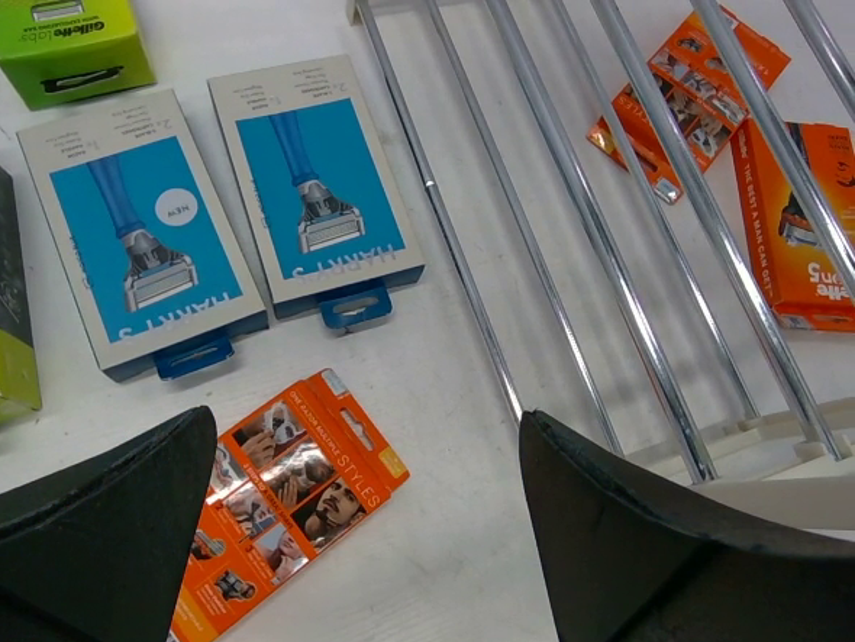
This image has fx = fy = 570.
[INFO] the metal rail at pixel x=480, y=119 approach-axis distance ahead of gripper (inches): 14.7
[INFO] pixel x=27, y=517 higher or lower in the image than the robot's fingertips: lower
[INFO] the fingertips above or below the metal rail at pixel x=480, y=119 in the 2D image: below
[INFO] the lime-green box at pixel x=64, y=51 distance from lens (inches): 15.6
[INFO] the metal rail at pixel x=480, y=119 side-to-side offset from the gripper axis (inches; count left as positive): -3.0
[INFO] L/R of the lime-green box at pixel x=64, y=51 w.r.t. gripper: left
